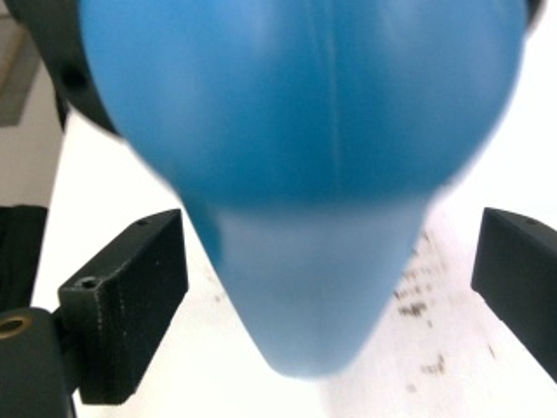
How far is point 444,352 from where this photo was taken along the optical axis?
212 millimetres

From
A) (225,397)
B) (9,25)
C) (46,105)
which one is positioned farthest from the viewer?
(9,25)

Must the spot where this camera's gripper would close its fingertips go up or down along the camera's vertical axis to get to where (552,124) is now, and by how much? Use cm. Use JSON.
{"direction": "up", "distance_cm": 7.2}

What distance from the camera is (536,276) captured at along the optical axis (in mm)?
77

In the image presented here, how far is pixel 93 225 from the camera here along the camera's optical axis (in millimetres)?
276

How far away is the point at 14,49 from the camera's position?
4.491 ft

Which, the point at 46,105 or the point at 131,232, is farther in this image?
the point at 46,105

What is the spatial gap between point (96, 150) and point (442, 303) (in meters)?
0.280

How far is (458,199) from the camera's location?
0.258m

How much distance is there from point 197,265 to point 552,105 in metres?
0.300

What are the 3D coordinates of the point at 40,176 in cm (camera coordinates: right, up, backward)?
(-67.4, 9.2, -110.0)

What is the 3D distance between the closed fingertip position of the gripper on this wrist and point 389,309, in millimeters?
138

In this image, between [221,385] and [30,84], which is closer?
[221,385]

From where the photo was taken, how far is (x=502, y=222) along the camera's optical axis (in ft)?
0.290

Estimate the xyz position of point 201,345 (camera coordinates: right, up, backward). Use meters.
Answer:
(-0.046, -0.082, -0.228)

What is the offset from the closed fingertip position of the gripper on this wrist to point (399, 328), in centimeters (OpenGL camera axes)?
(5.8, -6.4, -10.9)

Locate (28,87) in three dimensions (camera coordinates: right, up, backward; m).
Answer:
(-0.827, 0.402, -1.284)

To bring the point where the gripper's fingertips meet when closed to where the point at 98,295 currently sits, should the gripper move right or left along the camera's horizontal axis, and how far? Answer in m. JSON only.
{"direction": "left", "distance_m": 0.044}

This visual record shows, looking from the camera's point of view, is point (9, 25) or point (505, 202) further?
point (9, 25)

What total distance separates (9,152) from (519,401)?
53.43 inches

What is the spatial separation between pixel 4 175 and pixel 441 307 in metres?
1.262

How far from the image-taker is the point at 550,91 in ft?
0.978

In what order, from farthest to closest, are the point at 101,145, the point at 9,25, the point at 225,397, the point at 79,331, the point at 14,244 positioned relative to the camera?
the point at 9,25, the point at 14,244, the point at 101,145, the point at 225,397, the point at 79,331

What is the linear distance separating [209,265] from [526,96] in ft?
0.927

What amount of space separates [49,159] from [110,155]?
3.230 feet

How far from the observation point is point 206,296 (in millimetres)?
242

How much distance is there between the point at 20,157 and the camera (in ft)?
3.734
